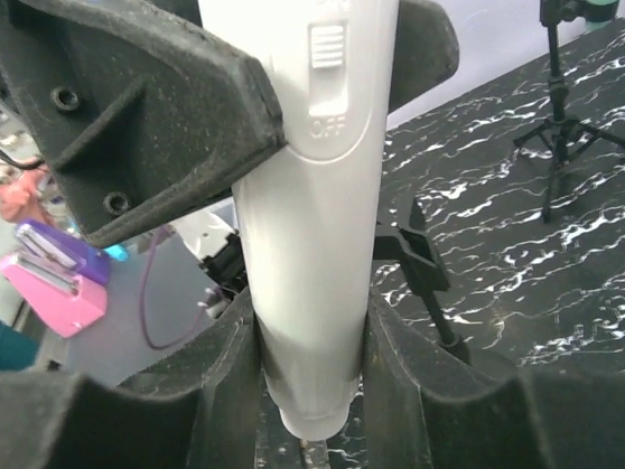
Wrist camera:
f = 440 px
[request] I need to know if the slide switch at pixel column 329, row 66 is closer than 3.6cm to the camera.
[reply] Nope.
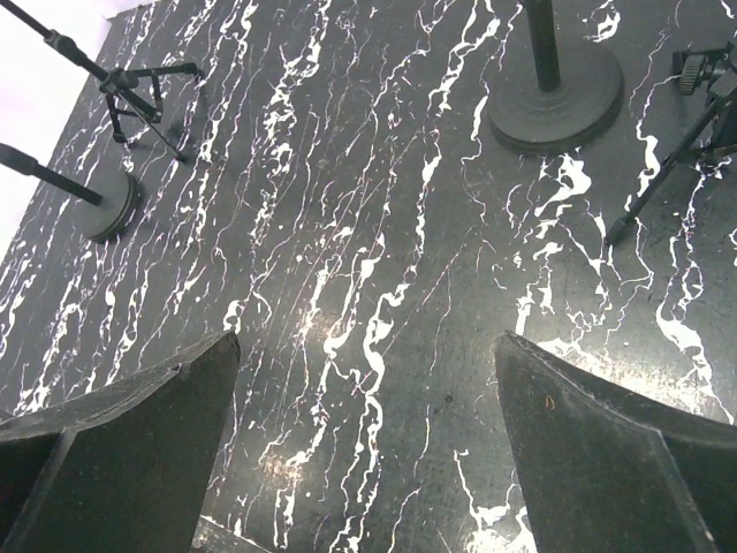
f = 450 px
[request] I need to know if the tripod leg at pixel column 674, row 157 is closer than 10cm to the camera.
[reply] Nope.
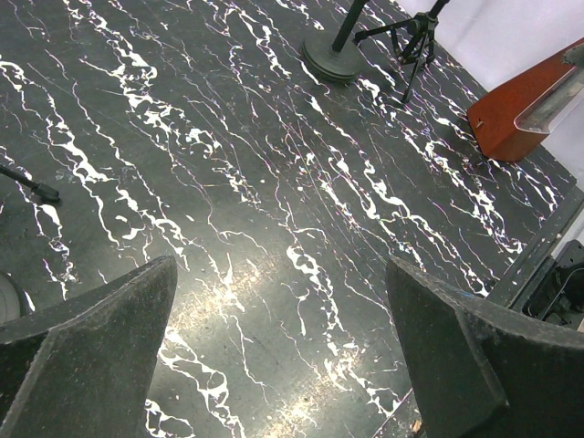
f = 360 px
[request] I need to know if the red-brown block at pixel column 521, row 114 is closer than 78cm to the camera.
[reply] Yep.
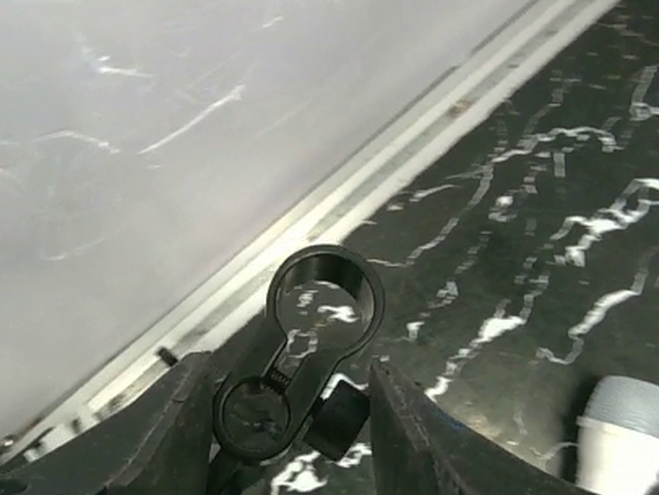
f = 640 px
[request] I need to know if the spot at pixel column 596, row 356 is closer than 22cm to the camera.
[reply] Nope.
